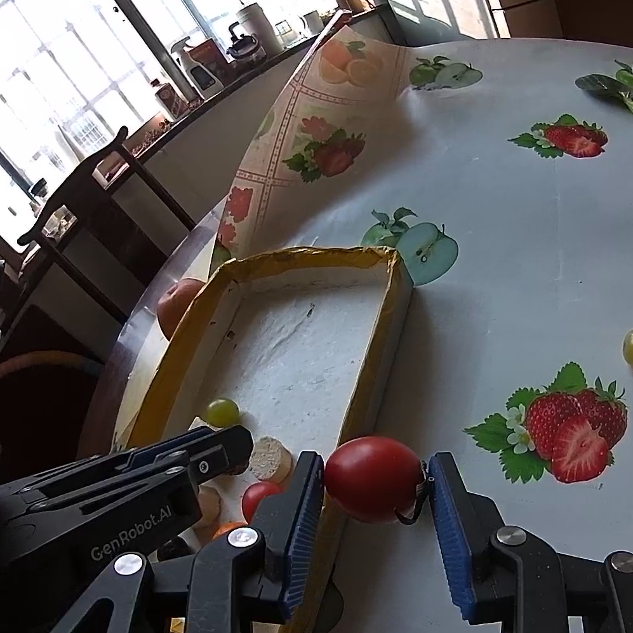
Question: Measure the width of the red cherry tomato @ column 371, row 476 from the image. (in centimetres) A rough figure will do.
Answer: 3 centimetres

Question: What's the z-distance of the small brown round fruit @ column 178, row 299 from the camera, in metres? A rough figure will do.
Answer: 0.33 metres

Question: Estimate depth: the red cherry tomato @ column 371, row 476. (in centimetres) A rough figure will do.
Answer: 12 centimetres

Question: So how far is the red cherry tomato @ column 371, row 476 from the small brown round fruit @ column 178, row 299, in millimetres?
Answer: 299 millimetres

